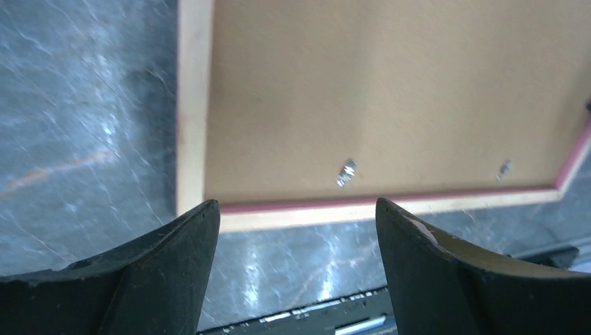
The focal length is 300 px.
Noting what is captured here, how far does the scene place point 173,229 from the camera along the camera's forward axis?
104mm

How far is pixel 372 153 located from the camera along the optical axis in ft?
0.801

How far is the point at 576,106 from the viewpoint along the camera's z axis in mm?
326

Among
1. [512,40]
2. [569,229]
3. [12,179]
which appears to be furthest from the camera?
[569,229]

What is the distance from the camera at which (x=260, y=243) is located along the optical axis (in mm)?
242

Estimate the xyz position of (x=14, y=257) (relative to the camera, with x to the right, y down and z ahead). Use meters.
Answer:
(-0.168, 0.052, 0.176)

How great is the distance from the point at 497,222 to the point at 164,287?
0.403m

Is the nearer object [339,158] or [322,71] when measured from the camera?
[322,71]

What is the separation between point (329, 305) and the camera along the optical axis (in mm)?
310

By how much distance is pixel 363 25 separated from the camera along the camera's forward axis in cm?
19.7

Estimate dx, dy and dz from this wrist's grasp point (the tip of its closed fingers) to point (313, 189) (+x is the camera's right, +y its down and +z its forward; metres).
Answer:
(0.012, -0.002, 0.089)

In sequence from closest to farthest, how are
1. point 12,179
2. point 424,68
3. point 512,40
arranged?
point 12,179
point 424,68
point 512,40

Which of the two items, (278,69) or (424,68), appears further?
(424,68)

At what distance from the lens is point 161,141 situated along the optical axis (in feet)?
0.593

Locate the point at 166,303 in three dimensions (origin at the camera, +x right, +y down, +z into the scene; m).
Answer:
(-0.040, 0.041, 0.090)

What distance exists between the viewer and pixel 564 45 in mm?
278

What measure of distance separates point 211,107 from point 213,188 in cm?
5.5

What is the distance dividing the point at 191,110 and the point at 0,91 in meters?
0.086

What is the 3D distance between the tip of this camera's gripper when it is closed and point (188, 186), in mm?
74

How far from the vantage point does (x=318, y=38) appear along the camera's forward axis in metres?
0.191

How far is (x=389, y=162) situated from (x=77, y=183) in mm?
221

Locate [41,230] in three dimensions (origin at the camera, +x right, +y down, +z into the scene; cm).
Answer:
(-15.3, 3.6, 17.5)

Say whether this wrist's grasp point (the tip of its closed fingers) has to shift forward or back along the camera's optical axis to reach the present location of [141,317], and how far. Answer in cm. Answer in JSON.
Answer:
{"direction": "back", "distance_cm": 7.3}

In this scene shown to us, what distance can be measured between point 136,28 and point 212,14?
4.0 cm

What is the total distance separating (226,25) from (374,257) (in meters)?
0.249

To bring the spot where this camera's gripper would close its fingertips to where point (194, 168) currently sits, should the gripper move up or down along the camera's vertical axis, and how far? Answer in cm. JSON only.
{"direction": "up", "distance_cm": 1.9}

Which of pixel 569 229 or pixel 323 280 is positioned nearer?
pixel 323 280
